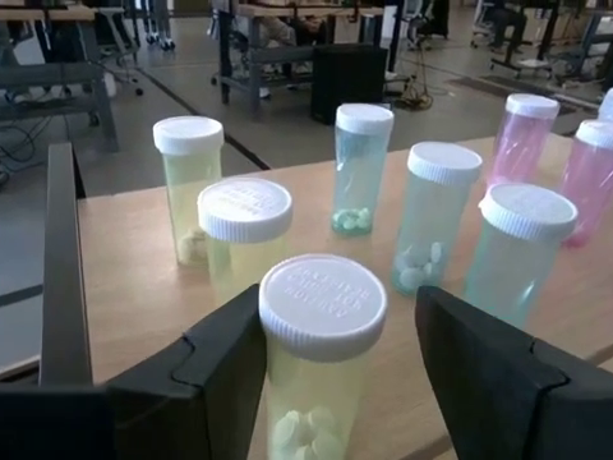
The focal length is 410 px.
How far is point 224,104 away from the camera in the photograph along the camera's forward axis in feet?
11.520

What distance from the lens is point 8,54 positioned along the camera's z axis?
2449 millimetres

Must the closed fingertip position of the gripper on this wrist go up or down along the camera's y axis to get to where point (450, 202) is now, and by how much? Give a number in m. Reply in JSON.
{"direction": "up", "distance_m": 0.031}

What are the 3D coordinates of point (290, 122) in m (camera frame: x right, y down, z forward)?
(-0.123, -0.832, 3.201)

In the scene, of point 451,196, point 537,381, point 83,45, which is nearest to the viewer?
point 537,381

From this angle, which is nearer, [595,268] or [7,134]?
[595,268]

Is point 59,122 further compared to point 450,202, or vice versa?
point 59,122

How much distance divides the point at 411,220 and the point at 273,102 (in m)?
3.602

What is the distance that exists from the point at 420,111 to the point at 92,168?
8.332 ft

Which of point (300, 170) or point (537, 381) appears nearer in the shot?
point (537, 381)

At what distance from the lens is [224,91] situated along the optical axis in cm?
354.6

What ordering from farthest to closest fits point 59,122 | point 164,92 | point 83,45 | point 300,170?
point 164,92 > point 59,122 > point 83,45 > point 300,170

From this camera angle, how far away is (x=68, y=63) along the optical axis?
2.258 metres

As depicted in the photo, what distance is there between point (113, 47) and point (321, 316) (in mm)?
3792

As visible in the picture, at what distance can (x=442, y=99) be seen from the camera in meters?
3.814

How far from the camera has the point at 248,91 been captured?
336.5cm

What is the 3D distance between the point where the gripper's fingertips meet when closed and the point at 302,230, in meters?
0.119

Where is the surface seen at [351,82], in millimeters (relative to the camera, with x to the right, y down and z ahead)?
(351, -1142, 3202)

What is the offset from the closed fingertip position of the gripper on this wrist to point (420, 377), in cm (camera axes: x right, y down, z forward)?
(2.9, 3.3, 3.8)

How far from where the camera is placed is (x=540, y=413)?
0.194 ft

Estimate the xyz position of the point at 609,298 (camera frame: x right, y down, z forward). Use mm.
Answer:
(141, 32, 188)

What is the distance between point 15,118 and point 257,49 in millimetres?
1771

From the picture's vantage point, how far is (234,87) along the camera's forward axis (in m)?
3.549

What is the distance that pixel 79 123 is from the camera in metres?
2.859

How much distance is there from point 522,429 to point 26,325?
173.0cm

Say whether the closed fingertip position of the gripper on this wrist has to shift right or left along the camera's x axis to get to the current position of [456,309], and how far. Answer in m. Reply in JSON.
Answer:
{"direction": "right", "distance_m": 0.020}

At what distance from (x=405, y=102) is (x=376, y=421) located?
150.74 inches
